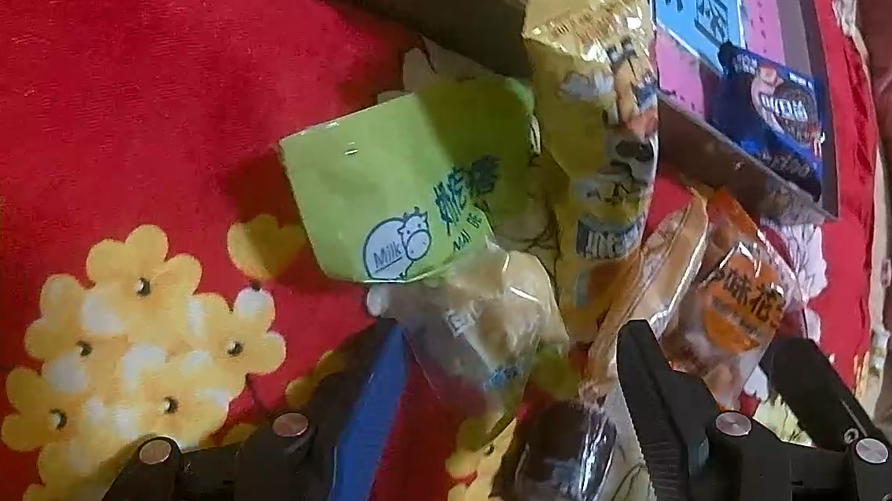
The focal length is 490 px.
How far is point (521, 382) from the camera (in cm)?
12.0
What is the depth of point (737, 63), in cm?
20.6
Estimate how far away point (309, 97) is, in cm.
10.3
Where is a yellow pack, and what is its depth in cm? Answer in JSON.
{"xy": [590, 27], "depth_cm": 9.6}
